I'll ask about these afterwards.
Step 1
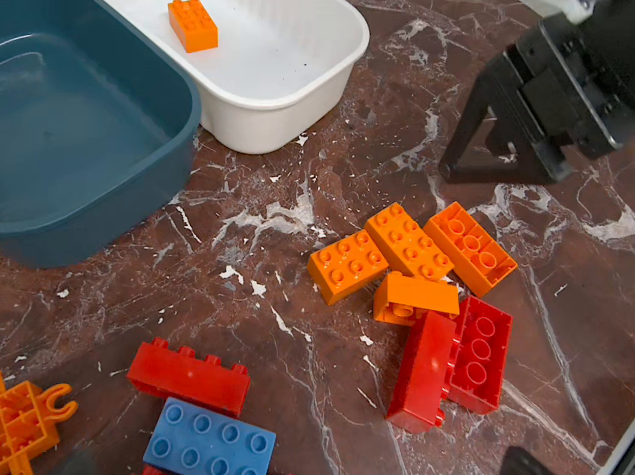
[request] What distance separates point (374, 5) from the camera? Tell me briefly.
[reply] The camera's distance to point (374, 5) comes out to 19.3 inches.
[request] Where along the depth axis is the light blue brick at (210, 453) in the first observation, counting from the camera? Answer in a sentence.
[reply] The z-distance from the camera to the light blue brick at (210, 453) in the first observation is 8.3 inches.
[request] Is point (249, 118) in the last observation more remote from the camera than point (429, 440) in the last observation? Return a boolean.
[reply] true
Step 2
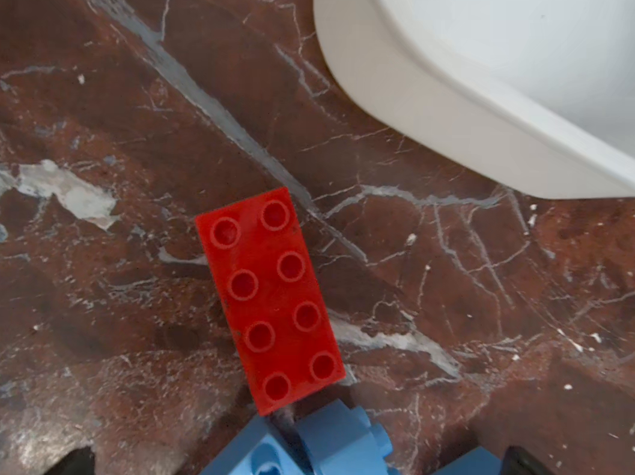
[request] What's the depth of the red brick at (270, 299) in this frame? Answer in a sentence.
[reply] The estimated depth of the red brick at (270, 299) from the camera is 5.2 inches.
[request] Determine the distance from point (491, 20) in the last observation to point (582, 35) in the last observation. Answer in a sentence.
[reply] The estimated distance from point (582, 35) in the last observation to point (491, 20) in the last observation is 1.8 inches.
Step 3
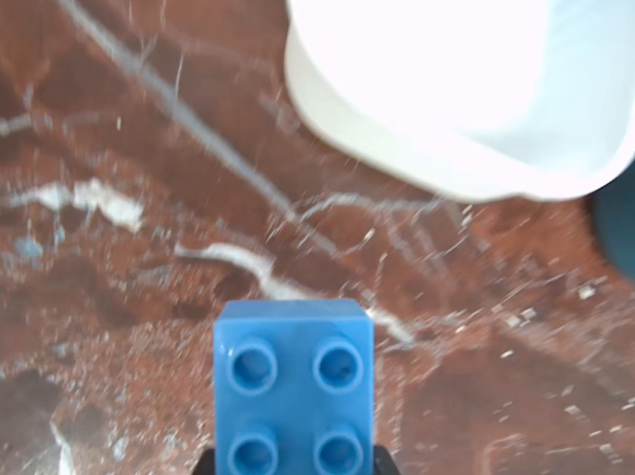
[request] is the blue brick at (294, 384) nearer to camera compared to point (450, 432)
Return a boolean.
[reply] true
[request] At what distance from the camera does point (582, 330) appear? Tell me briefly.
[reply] The z-distance from the camera to point (582, 330) is 9.5 inches.
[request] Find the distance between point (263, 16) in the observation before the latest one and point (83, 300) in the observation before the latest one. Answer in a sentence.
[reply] A straight line from point (263, 16) in the observation before the latest one to point (83, 300) in the observation before the latest one would be 4.5 inches long.
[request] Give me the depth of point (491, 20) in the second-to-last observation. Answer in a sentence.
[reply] The range from the camera to point (491, 20) in the second-to-last observation is 7.0 inches.
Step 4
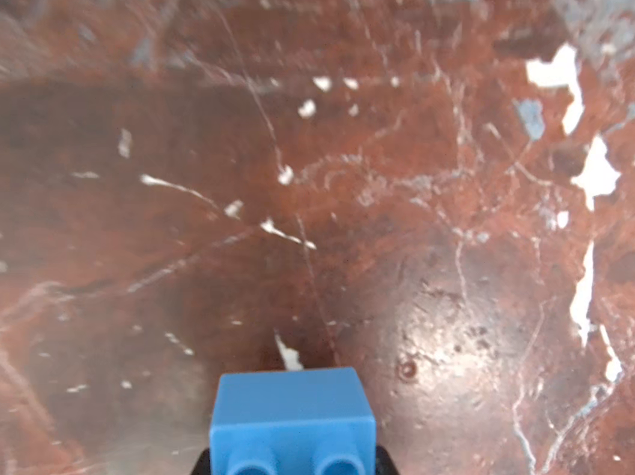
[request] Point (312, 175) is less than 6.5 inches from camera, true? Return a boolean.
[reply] true
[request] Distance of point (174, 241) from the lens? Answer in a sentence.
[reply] Judging by eye, point (174, 241) is 3.8 inches from the camera.
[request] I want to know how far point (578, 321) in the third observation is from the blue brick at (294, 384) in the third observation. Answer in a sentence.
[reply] The Euclidean distance from point (578, 321) in the third observation to the blue brick at (294, 384) in the third observation measures 8.9 inches.
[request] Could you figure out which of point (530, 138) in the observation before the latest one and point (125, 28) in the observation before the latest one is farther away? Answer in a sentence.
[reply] In terms of distance to the camera, between point (530, 138) in the observation before the latest one and point (125, 28) in the observation before the latest one the larger belongs to point (530, 138) in the observation before the latest one.
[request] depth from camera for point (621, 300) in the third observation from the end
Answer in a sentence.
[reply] From where the picture was taken, point (621, 300) in the third observation from the end is about 7.7 inches away.
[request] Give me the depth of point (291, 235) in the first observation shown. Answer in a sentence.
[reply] From the lens, point (291, 235) in the first observation shown is about 12.2 inches away.
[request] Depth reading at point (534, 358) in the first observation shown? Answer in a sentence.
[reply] Seen from the camera, point (534, 358) in the first observation shown lies at a depth of 11.7 inches.
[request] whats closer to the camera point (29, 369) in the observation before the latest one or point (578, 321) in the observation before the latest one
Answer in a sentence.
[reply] From the camera's viewpoint, the closer of point (29, 369) in the observation before the latest one and point (578, 321) in the observation before the latest one is point (29, 369) in the observation before the latest one.
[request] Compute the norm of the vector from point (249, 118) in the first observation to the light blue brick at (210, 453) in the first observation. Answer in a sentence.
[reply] The vector from point (249, 118) in the first observation to the light blue brick at (210, 453) in the first observation has a length of 8.2 inches.
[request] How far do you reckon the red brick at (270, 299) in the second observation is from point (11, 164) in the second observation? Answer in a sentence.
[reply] The direct distance between the red brick at (270, 299) in the second observation and point (11, 164) in the second observation works out to 3.7 inches.
